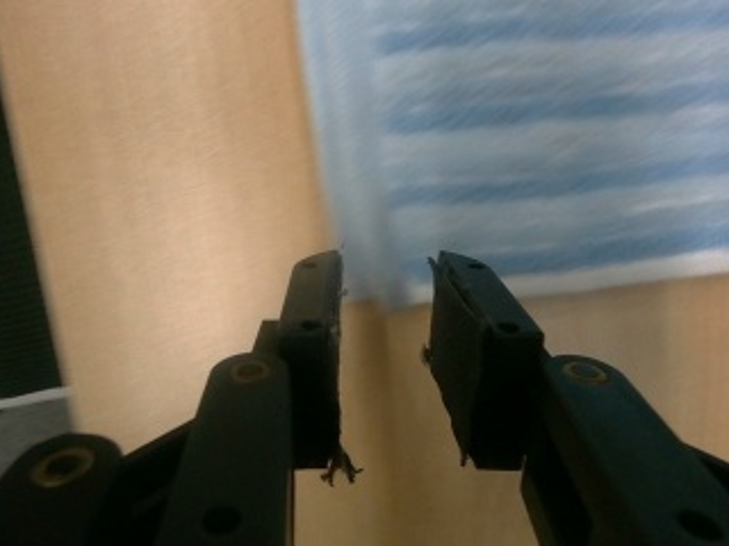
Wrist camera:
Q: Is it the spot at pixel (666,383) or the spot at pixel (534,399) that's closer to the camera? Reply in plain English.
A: The spot at pixel (534,399) is closer to the camera.
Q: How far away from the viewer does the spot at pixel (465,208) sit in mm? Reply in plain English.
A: It's 135 millimeters away.
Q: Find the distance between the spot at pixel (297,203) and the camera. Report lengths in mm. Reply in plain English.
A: Its depth is about 132 millimeters.
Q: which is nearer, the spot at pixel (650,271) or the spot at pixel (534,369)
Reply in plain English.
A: That would be the spot at pixel (534,369).
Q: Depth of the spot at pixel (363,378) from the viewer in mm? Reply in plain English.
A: The spot at pixel (363,378) sits about 140 millimeters away.
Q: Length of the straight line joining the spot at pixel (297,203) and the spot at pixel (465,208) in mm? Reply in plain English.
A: The distance is about 45 millimeters.
